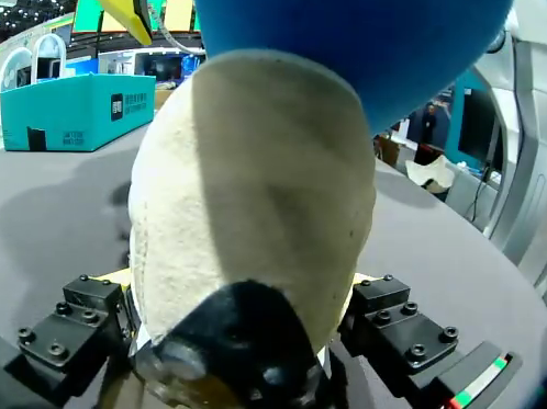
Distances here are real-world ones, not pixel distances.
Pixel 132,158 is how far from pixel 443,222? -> 470 mm
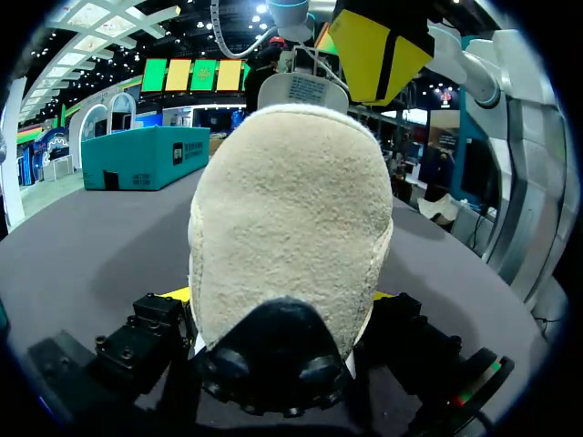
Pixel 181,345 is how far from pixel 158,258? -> 129 mm
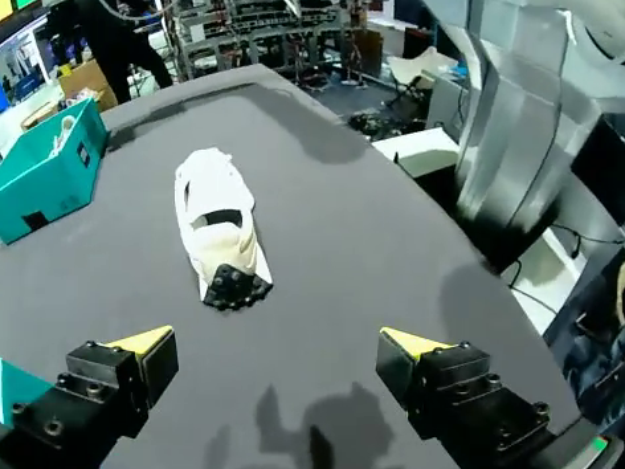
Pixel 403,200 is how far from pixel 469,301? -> 201 mm
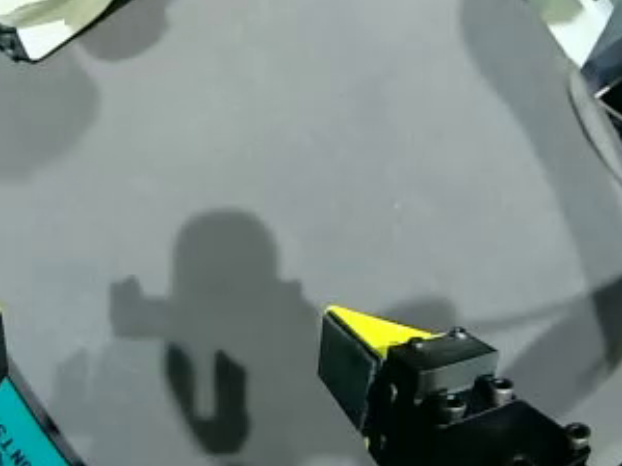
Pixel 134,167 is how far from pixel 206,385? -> 162 mm
